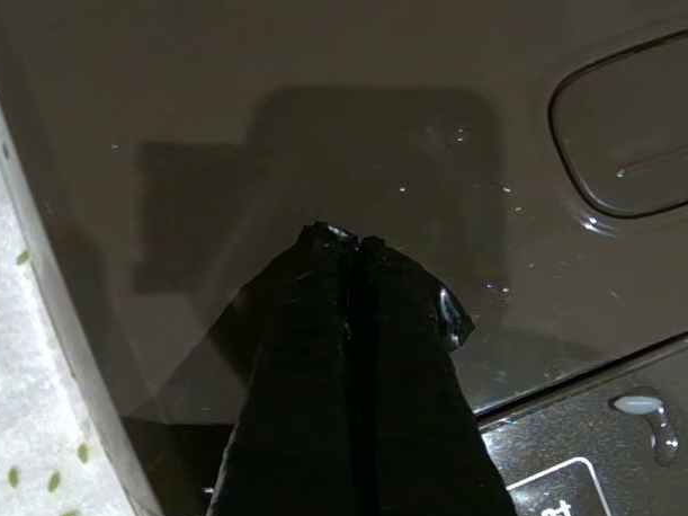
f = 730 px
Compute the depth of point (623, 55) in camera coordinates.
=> About 18.2 centimeters
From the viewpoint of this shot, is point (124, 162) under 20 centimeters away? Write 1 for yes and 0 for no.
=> 1
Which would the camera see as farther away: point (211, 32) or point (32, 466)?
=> Point (32, 466)
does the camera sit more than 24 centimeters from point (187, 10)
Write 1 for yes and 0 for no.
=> 0
